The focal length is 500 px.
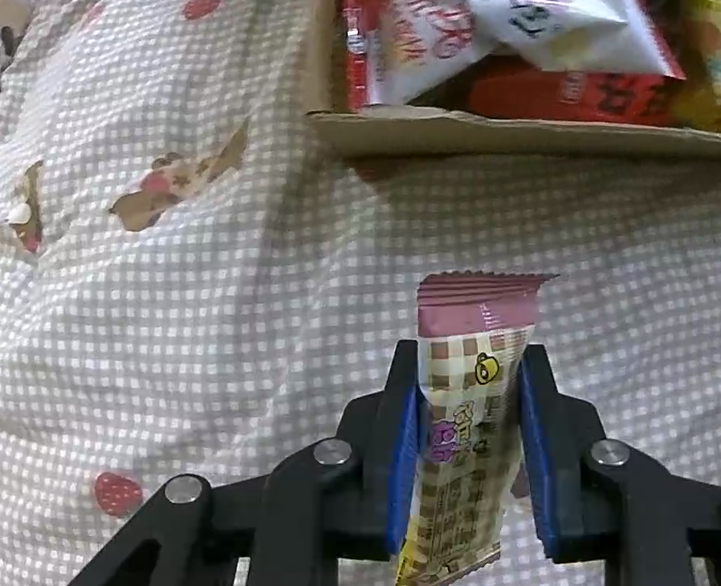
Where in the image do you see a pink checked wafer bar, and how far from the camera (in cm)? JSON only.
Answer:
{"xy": [459, 442], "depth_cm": 10.7}

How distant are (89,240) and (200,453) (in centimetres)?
11.1

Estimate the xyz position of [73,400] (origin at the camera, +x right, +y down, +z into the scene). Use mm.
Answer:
(-130, 51, 191)

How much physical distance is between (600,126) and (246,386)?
15.5 cm

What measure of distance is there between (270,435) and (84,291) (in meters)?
0.10

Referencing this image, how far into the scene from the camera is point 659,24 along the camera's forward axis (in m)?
0.17

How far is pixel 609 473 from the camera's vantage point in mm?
68

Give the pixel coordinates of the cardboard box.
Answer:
[546,141]

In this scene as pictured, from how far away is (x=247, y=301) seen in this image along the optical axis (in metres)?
0.19

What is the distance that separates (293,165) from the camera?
0.20 meters

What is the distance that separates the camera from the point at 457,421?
10.4 centimetres

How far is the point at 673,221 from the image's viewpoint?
192mm

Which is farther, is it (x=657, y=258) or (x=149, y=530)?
(x=657, y=258)

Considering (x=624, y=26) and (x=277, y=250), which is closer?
(x=624, y=26)

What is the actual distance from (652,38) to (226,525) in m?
0.18

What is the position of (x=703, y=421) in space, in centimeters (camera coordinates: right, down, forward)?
(14.5, 6.2, 17.3)

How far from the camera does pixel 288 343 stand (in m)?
0.19

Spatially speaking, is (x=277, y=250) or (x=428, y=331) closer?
(x=428, y=331)

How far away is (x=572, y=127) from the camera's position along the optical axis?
12.8cm
